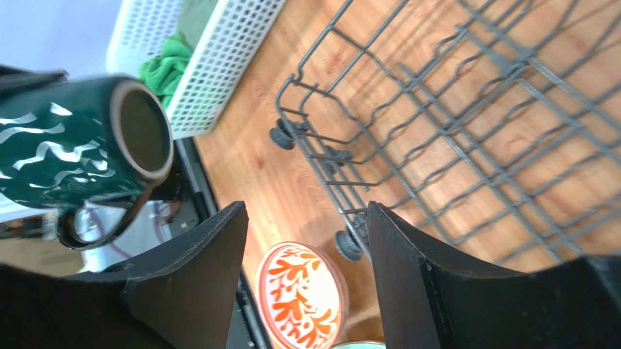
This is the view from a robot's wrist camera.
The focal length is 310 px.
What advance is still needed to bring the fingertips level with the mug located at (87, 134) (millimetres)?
57
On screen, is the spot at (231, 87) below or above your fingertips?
above
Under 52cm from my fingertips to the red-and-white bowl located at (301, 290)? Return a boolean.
true
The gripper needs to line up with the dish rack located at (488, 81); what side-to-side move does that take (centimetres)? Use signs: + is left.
-15.5
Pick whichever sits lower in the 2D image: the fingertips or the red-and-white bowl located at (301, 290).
the red-and-white bowl located at (301, 290)
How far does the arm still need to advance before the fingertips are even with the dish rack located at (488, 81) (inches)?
5.8
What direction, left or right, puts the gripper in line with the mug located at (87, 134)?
left
